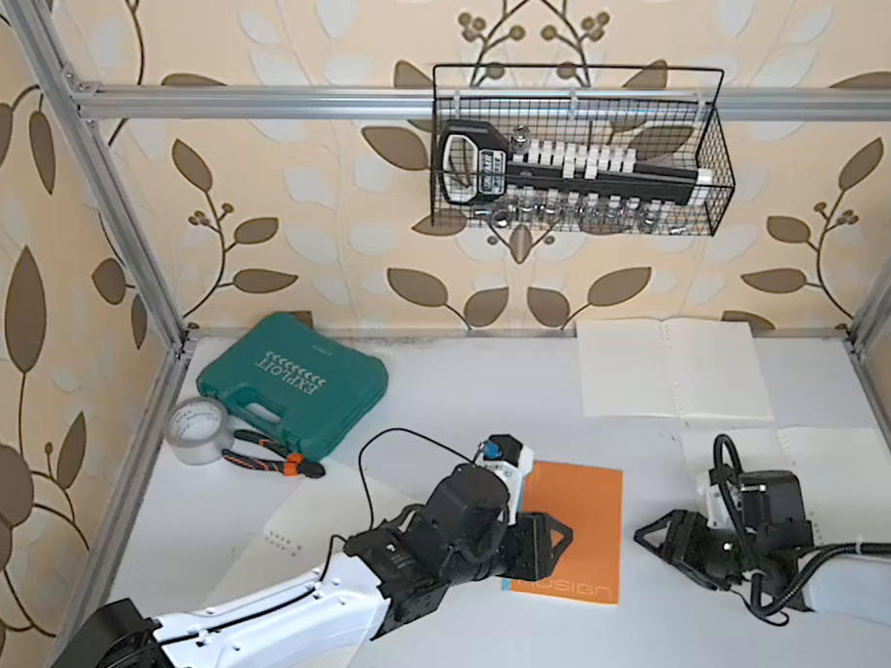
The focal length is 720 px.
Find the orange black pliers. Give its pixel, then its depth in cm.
(290, 465), 105.3 cm
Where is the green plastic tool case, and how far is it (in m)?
(281, 379), 1.106 m
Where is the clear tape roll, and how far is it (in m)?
(200, 429), 1.103 m
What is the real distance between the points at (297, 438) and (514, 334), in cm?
43.3
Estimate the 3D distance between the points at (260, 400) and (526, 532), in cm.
55.9
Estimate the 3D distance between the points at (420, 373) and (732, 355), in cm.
51.8
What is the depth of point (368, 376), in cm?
112.6
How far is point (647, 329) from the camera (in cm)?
123.6
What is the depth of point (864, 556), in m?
0.639
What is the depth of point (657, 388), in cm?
115.2
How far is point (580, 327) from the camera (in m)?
1.240
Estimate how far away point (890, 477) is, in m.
1.045
